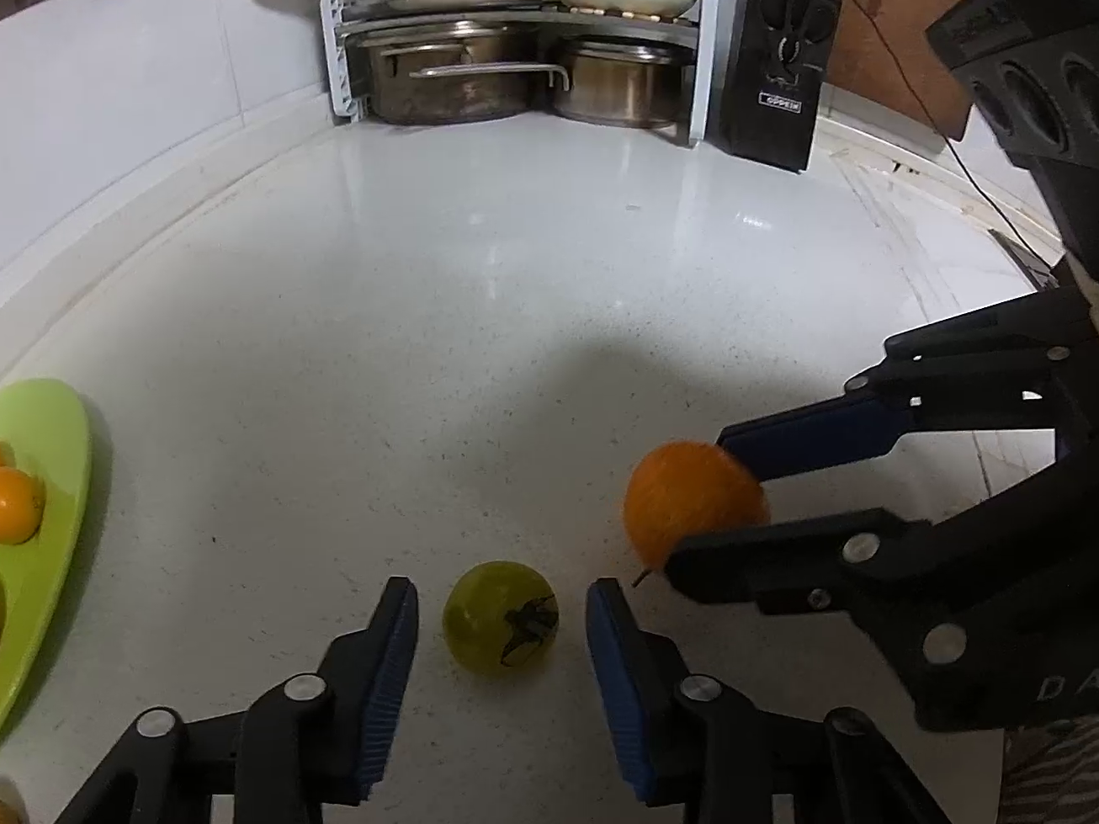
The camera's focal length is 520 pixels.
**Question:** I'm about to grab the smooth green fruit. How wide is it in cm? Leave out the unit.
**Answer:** 3

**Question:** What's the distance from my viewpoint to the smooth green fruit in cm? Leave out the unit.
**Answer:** 12

